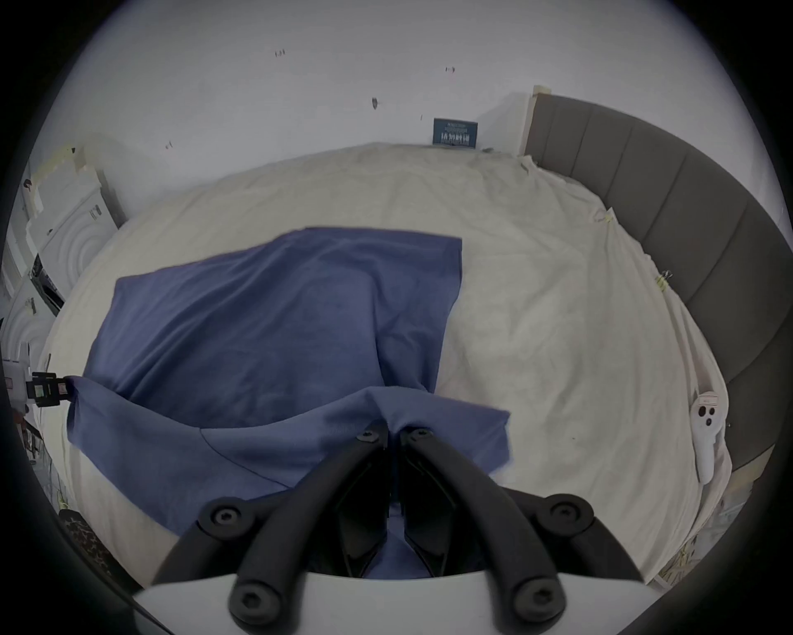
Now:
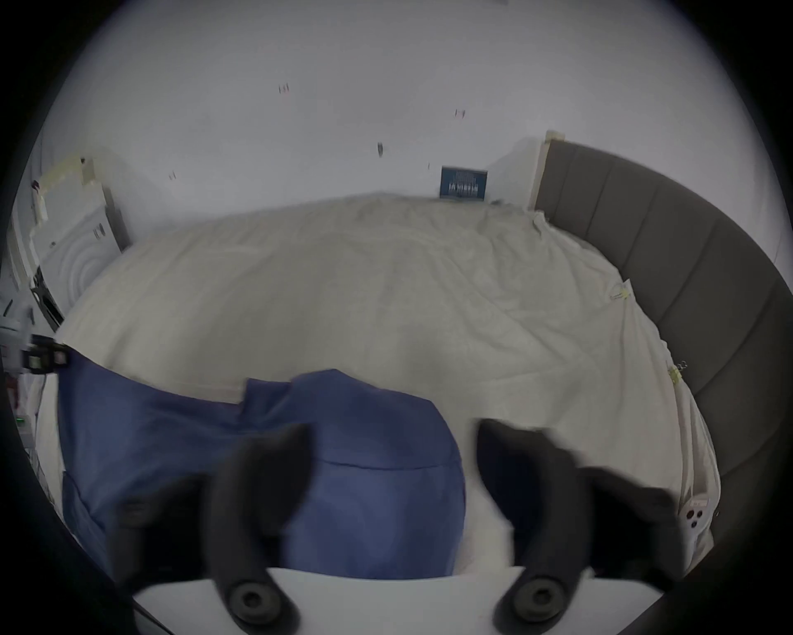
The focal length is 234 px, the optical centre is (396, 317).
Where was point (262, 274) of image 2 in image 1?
[273, 203]
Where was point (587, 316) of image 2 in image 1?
[571, 226]
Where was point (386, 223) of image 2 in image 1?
[384, 161]
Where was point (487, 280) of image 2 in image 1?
[478, 195]
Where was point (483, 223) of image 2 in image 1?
[474, 162]
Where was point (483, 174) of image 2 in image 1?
[474, 124]
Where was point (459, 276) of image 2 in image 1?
[453, 192]
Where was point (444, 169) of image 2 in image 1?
[436, 120]
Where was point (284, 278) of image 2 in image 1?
[295, 202]
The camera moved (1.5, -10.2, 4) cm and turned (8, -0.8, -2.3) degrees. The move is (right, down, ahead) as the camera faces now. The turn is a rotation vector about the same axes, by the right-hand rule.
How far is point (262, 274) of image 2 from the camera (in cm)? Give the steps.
Match in image 1: (273, 203)
Lens distortion: too large to triangulate
Depth ≈ 38.4 cm
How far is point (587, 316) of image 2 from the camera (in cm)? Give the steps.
Match in image 1: (571, 226)
Lens distortion: too large to triangulate
Depth ≈ 29.4 cm
